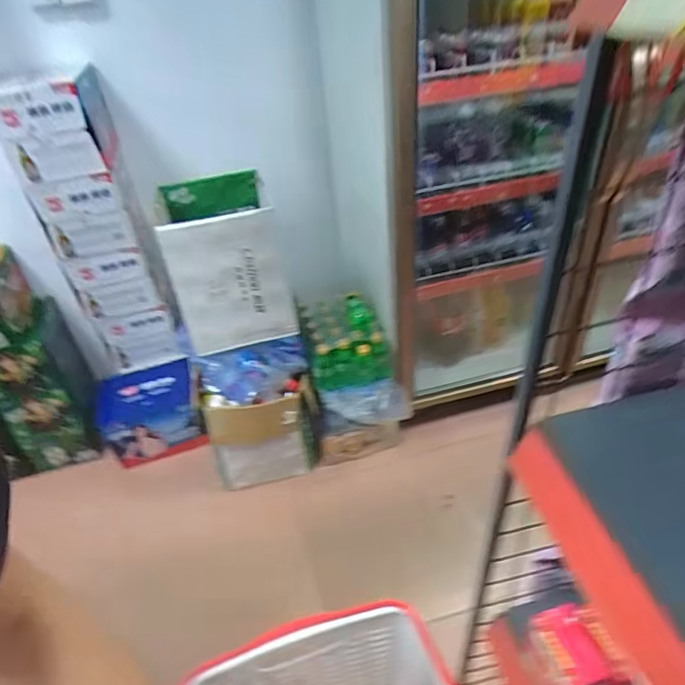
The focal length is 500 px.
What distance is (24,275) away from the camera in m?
1.70

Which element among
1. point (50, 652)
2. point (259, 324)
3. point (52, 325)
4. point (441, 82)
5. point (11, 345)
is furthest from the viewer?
point (52, 325)

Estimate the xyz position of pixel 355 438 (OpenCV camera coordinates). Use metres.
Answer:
(0.044, 0.319, 1.654)

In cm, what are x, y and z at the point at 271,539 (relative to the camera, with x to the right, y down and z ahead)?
(-21.7, 60.3, 152.1)

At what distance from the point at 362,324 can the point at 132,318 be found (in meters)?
0.82

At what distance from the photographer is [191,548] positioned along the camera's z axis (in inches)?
60.36

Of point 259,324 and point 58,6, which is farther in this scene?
point 58,6

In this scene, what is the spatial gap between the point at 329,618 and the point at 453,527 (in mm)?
862

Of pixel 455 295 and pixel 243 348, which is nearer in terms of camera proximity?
pixel 243 348

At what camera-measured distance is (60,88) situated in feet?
4.60

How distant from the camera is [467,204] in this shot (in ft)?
4.43

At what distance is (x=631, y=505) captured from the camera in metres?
0.50

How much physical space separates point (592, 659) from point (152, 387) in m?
1.60

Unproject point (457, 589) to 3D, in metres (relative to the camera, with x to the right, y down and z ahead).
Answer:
(0.295, 0.634, 1.272)

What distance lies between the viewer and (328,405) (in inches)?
59.99

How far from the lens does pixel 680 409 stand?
18.44 inches

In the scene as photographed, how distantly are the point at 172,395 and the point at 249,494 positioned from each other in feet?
1.42

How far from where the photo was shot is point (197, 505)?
5.344 feet

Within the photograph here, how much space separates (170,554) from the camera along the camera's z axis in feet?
5.01

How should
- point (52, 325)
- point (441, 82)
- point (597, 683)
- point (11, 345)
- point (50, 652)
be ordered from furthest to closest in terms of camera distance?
point (52, 325), point (11, 345), point (441, 82), point (597, 683), point (50, 652)

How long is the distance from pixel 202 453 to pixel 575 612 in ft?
4.62

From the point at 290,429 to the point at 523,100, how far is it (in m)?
1.10
